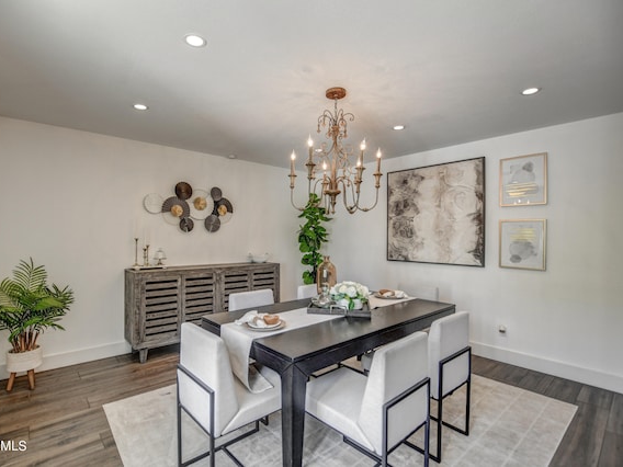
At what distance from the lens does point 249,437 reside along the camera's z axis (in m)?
2.30

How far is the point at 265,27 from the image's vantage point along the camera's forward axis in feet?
5.89

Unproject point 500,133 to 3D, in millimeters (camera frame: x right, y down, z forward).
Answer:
(2101, -1119, 3687)

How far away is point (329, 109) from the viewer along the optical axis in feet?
9.50

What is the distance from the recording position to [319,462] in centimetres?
206

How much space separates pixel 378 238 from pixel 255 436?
3.31m

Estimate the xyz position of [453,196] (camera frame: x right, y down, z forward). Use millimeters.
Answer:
(1782, -463, 4146)

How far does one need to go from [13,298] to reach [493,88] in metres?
4.46

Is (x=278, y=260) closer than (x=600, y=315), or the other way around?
(x=600, y=315)

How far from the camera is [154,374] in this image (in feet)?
10.7

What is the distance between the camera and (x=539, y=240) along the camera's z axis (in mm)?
3548

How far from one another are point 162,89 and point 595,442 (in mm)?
4090

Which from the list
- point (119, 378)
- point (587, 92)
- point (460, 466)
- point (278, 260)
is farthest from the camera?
point (278, 260)

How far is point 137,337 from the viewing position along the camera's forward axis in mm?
3501

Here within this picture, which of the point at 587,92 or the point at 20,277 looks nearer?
the point at 587,92

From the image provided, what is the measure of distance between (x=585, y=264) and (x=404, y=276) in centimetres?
196

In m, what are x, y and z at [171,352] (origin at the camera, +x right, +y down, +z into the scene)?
(-1.71, 1.45, 3.88)

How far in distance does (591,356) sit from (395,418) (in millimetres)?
2832

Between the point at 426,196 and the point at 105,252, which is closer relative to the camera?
the point at 105,252

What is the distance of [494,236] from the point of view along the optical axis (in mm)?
3859

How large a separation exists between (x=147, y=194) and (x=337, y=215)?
2.98m

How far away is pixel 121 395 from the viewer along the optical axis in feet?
9.32

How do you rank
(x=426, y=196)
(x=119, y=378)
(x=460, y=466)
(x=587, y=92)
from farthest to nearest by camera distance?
(x=426, y=196), (x=119, y=378), (x=587, y=92), (x=460, y=466)
